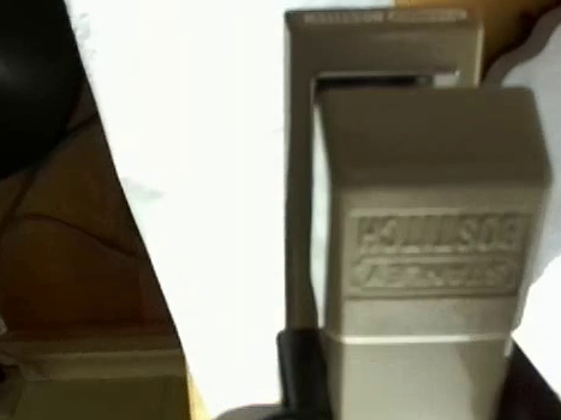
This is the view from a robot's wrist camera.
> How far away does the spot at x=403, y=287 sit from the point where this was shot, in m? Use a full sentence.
The depth of the spot at x=403, y=287 is 0.132 m.
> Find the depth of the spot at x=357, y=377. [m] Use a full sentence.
Along the camera's viewing axis, the spot at x=357, y=377 is 0.143 m out.
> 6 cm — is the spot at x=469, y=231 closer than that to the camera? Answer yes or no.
No.
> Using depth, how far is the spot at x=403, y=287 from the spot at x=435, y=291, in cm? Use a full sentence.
The distance from the spot at x=403, y=287 to the spot at x=435, y=291 is 0.5 cm.
